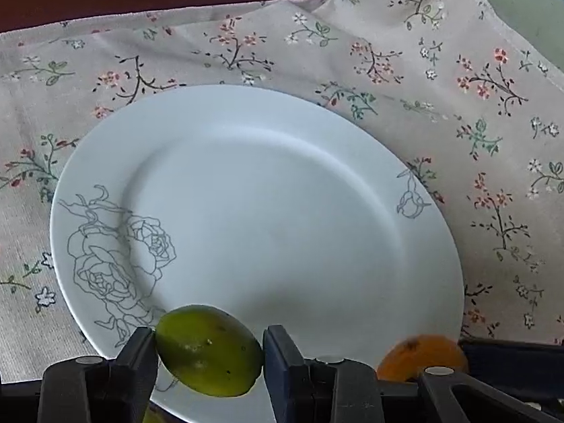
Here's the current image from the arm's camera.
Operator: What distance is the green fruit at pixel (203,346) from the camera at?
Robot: I'd estimate 14.2 centimetres.
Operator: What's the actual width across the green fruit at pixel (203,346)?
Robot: Just about 3.4 centimetres.
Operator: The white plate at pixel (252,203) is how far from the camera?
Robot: 25.5 centimetres from the camera.
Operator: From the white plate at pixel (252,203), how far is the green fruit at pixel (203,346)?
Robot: It's about 12.4 centimetres.
